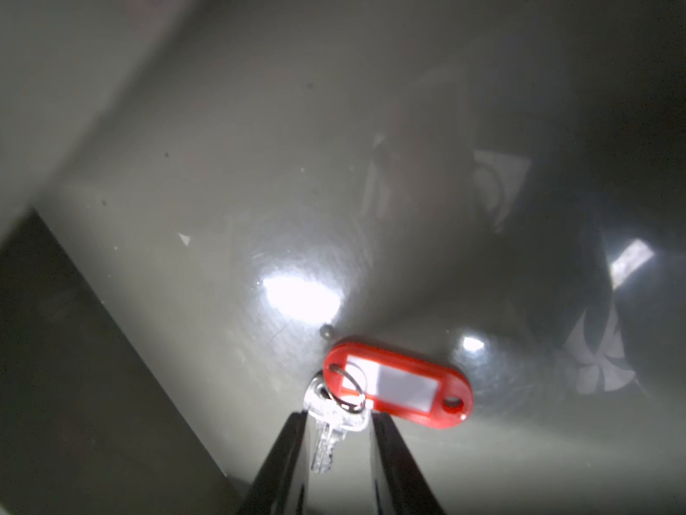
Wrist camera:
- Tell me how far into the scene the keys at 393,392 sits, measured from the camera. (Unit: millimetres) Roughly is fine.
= 95
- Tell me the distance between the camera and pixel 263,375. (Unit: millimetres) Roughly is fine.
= 111
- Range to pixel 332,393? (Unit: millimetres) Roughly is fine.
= 100
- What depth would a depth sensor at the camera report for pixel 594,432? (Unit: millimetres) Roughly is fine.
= 83
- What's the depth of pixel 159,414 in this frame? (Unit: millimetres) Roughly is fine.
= 125
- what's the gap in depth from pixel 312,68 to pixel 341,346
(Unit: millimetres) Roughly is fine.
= 24
